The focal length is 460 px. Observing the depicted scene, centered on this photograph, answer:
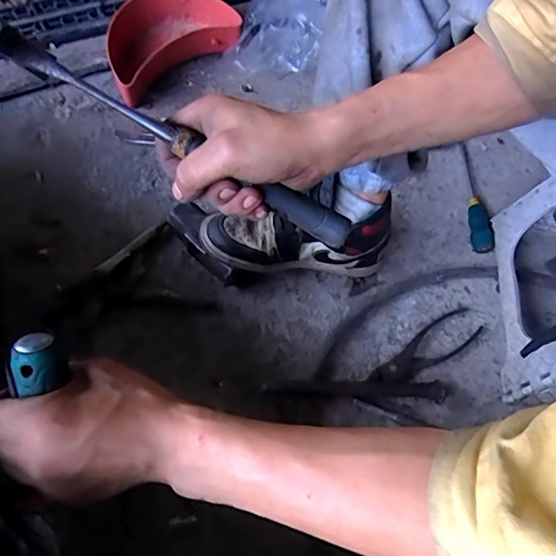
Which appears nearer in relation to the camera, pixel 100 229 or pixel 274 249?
pixel 274 249

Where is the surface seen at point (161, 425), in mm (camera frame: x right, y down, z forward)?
(-73, 92, 289)

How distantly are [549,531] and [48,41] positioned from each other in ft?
3.25

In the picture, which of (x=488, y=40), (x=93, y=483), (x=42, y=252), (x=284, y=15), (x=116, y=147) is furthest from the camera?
(x=284, y=15)

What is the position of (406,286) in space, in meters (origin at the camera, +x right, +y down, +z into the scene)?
(0.195, 0.012, 0.697)

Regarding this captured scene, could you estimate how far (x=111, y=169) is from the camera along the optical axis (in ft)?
2.50

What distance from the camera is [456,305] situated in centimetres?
69.8

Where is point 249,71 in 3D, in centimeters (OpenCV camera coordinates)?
(-5.3, -38.0, 84.5)

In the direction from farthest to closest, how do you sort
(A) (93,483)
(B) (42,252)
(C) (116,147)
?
(C) (116,147), (B) (42,252), (A) (93,483)

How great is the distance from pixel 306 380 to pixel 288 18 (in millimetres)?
695

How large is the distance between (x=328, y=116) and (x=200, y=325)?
0.41m

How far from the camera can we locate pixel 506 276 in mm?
669

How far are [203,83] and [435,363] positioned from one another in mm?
631

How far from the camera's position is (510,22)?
318 millimetres

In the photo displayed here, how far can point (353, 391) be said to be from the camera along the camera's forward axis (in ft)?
2.00

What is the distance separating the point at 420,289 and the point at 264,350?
0.26 meters

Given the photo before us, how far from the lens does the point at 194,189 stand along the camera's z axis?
323mm

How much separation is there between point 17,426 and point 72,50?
785 mm

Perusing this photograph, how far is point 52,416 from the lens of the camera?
0.27 meters

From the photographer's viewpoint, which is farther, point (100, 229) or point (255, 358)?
point (100, 229)

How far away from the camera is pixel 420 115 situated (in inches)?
12.95

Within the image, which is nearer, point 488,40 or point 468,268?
point 488,40

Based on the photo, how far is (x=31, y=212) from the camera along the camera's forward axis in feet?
2.34
